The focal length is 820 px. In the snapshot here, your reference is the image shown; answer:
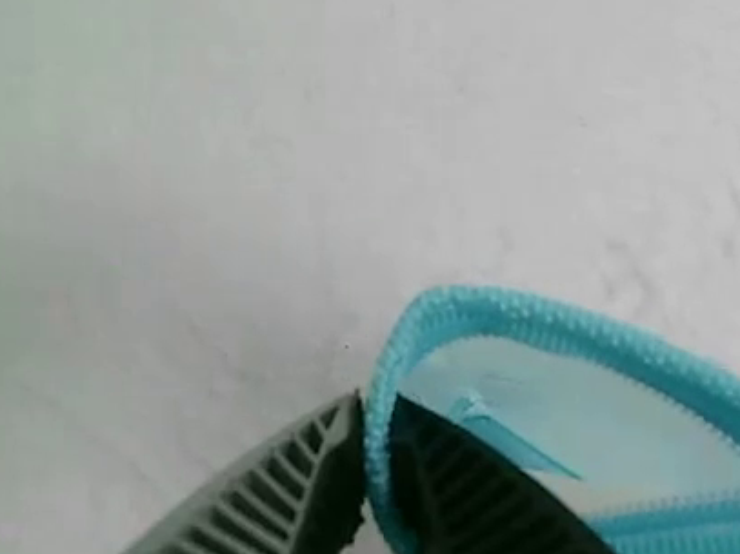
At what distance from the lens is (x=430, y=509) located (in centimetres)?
10.5

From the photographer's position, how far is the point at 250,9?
1.145ft

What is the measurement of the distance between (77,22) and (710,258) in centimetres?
27.9

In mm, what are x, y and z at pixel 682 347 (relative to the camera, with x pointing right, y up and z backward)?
(119, -27, -308)

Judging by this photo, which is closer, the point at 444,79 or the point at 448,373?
the point at 448,373

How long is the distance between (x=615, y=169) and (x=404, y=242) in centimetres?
9.0

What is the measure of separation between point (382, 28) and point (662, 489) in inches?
8.32

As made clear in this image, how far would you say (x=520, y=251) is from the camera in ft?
1.053

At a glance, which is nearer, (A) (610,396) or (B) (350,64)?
(A) (610,396)

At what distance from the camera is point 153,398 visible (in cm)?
32.2

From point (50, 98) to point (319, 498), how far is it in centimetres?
29.3

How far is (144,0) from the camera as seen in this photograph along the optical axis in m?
0.353

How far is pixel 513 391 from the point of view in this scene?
0.290 m

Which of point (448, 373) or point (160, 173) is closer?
point (448, 373)

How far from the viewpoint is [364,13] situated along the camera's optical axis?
13.58 inches

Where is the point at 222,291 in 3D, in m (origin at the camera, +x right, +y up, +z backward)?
(-0.058, -0.006, -0.328)

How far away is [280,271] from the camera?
32.7 cm

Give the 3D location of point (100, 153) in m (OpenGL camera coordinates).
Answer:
(-0.110, 0.051, -0.342)

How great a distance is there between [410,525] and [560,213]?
0.739ft

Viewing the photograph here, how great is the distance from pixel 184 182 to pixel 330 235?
0.064m

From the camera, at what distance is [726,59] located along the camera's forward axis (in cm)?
32.8
